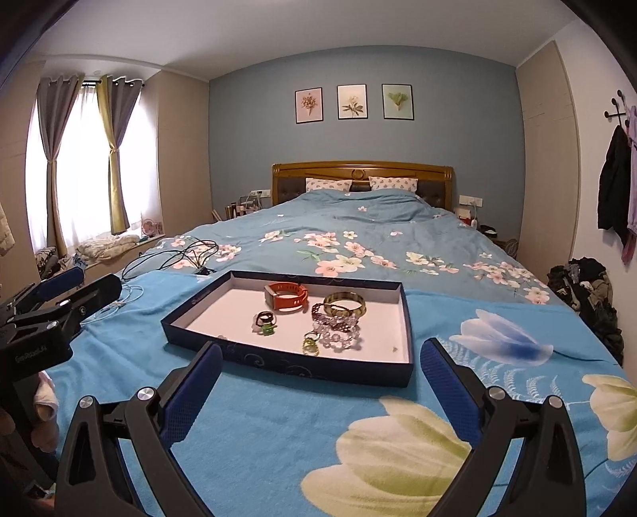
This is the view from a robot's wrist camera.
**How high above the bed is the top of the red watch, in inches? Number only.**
0.9

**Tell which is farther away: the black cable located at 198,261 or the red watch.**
black cable

